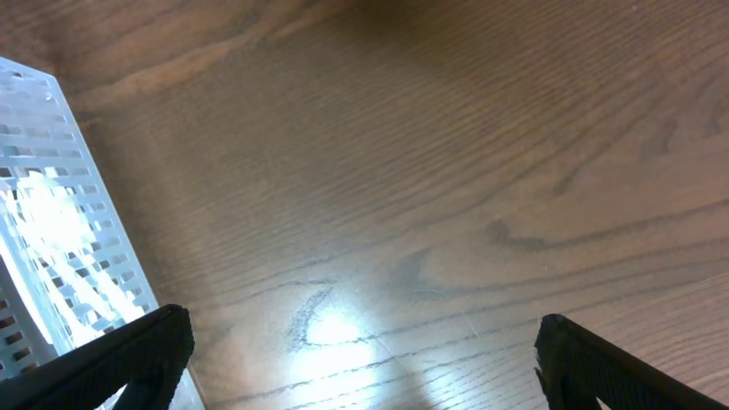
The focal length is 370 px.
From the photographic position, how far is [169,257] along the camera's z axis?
284 millimetres

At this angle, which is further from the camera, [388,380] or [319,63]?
[388,380]

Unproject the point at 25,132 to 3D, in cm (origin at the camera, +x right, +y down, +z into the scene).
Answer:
(-20.6, -4.4, 22.5)

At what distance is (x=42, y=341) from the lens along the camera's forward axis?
0.952ft

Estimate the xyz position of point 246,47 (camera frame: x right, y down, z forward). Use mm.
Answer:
(-82, -111, 263)

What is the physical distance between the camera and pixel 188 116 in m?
0.270

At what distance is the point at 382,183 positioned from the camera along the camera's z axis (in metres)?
0.269

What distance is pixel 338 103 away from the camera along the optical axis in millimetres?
264

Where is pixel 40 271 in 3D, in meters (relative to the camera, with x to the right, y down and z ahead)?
(-0.248, 0.053, 0.283)

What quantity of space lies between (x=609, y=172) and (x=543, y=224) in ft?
0.191

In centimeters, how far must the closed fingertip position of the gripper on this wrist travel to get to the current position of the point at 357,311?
19.2

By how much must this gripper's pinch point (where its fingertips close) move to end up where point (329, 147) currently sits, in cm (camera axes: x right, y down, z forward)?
(-2.2, -7.5, 17.3)

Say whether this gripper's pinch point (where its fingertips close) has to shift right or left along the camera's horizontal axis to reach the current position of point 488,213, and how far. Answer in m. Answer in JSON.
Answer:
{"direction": "right", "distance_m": 0.092}

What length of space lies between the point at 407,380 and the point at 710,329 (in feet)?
0.740

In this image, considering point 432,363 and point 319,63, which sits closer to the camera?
point 319,63

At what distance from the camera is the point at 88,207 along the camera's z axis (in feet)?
0.886

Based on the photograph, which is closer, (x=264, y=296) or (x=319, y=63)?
(x=319, y=63)

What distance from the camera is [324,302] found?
11.08 inches

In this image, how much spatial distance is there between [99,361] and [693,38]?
355 mm

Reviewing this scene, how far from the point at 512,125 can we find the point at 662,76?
105 mm

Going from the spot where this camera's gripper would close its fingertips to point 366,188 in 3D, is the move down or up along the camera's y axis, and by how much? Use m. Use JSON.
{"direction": "up", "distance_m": 0.046}

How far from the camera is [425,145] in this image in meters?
0.264

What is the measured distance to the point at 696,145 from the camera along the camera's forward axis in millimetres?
255

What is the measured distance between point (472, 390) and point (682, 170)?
0.220 metres

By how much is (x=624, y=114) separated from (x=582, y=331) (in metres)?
0.238
